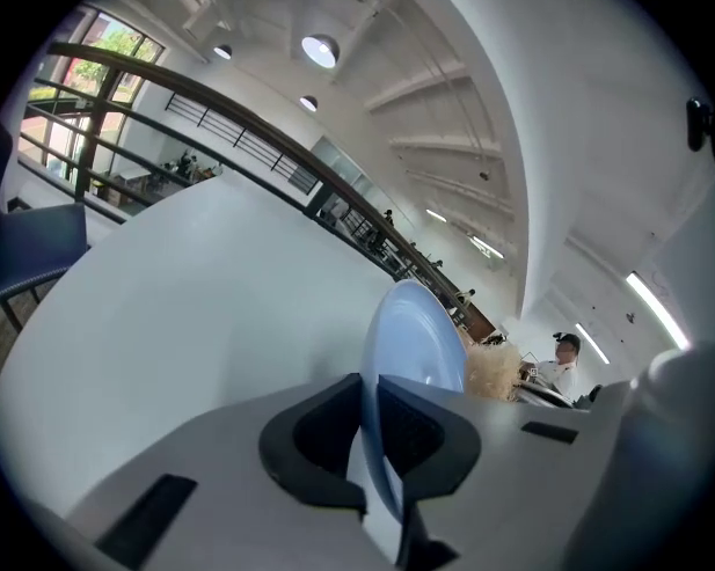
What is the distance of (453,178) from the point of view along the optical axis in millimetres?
4276

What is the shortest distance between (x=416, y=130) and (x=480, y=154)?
222.9 centimetres

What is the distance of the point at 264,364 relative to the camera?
18.7 cm

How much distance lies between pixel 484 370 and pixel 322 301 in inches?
12.69

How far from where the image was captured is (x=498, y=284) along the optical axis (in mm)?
4682

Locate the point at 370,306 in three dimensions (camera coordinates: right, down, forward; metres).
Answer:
(0.040, 0.066, 0.547)

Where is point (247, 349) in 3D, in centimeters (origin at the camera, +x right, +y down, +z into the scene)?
(-13.2, 7.6, 18.4)

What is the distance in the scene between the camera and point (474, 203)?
426.9cm

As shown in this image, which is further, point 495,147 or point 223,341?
point 495,147

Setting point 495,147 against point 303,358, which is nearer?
point 303,358

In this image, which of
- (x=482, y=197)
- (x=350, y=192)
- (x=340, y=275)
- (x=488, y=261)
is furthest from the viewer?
(x=488, y=261)

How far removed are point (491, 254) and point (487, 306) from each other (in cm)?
166.7

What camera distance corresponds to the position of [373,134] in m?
5.00

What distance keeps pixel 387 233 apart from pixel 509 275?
18.982 feet

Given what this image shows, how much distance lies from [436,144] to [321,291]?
5139 mm

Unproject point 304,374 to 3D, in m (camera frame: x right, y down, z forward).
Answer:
(-0.073, 0.121, 0.218)

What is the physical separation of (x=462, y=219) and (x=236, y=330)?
669.7cm

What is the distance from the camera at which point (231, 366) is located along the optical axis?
0.15 meters

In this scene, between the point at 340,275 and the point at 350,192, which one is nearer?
the point at 340,275

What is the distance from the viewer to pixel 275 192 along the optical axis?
28.97 inches

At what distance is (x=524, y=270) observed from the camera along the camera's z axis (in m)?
2.15

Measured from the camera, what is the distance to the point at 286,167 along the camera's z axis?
508.0 cm

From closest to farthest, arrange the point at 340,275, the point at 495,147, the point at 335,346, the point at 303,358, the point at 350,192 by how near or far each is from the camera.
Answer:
the point at 303,358, the point at 335,346, the point at 340,275, the point at 350,192, the point at 495,147
